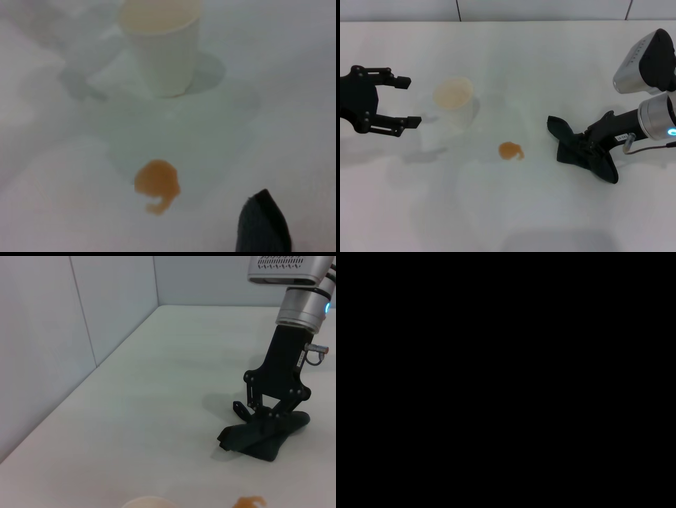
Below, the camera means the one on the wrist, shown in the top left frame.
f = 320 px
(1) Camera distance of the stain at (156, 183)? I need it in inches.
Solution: 10.3 in from the camera.
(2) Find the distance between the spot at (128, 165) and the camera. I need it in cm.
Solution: It's 27.6 cm away.
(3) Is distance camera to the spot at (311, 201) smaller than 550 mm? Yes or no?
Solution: Yes
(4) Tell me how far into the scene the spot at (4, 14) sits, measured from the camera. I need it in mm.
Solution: It's roughly 461 mm from the lens.
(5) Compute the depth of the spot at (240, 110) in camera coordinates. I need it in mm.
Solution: Estimated at 301 mm.
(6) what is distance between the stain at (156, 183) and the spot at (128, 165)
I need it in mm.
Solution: The distance is about 31 mm.
